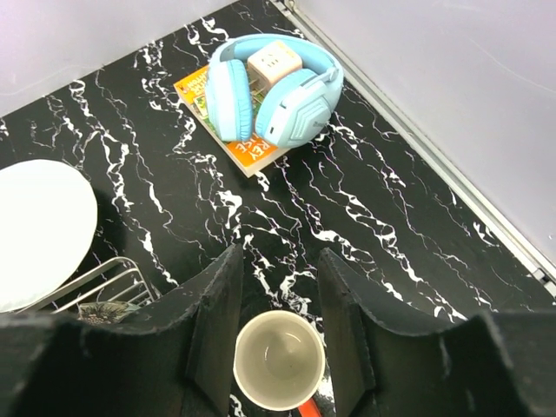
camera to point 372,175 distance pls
About 18.7 inches from the camera.
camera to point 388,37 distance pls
About 19.1 inches from the camera.
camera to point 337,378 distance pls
About 3.9 inches from the camera.
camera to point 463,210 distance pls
About 17.6 inches from the camera.
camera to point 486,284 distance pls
About 16.1 inches from the camera.
